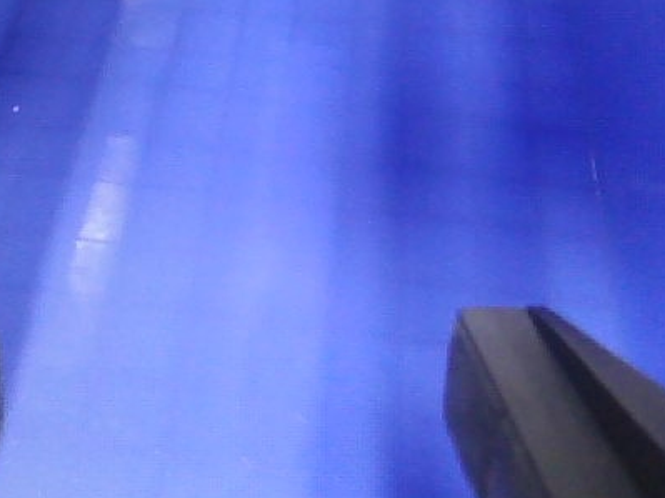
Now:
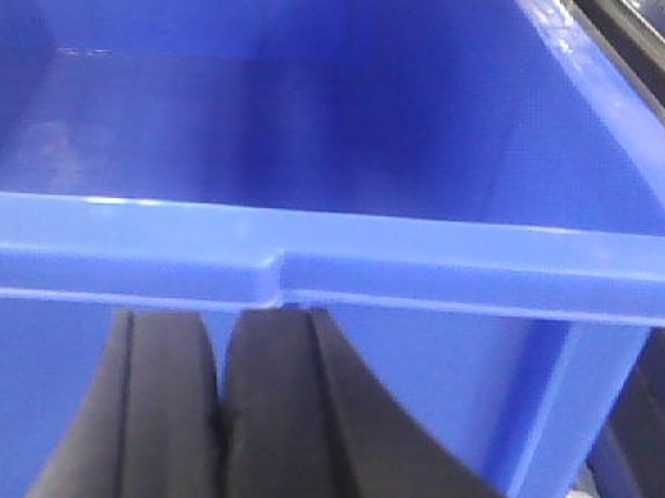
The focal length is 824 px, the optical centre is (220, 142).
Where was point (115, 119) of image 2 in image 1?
[224, 77]
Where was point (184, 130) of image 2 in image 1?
[314, 101]
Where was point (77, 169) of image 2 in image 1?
[178, 177]
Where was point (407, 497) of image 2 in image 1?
on the gripper
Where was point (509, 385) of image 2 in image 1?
out of view
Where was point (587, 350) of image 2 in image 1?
out of view
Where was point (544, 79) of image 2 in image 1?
out of view
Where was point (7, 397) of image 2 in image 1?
out of view
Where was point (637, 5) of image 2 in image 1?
out of view
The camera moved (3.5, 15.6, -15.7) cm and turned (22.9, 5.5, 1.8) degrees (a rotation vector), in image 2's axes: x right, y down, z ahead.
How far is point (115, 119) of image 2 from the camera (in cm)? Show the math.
In image 1: (224, 77)
Lens distortion: small
With the camera's turn undone = (224, 77) rotated by (-22.9, -5.5, -1.8) degrees = (145, 418)
Parallax in y = 418 - 119 = 299 px
Pixels from centre = 418 - 142 = 276 px
Depth = (focal length × move down - pixels from centre × move ahead) / parallax = (824 × 15.6 - 276 × (-15.7)) / 299 = (12854.4 - (-4333.2)) / 299 = 17187.6 / 299 = 57.5 cm
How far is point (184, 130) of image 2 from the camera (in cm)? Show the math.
In image 1: (314, 101)
Lens distortion: small
With the camera's turn undone = (314, 101) rotated by (-22.9, -5.5, -1.8) degrees = (241, 440)
Parallax in y = 440 - 130 = 310 px
Pixels from centre = 440 - 142 = 298 px
Depth = (focal length × move down - pixels from centre × move ahead) / parallax = (824 × 15.6 - 298 × (-15.7)) / 310 = (12854.4 - (-4678.6)) / 310 = 17533 / 310 = 56.6 cm
